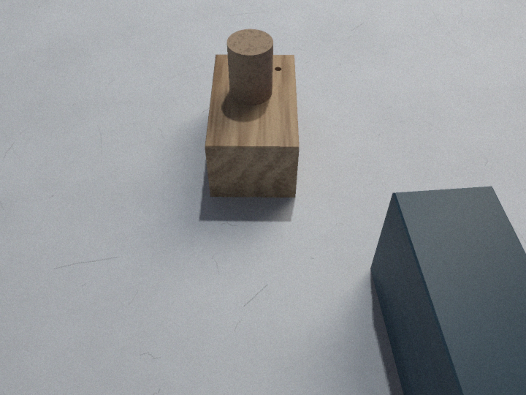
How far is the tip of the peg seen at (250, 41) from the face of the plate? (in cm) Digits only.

3

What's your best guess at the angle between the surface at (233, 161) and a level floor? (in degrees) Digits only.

90

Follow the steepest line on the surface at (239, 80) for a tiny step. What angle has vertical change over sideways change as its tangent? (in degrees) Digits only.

90

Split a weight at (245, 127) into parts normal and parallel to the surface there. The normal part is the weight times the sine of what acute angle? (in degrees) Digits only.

90

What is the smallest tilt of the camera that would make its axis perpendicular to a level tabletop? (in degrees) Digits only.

41

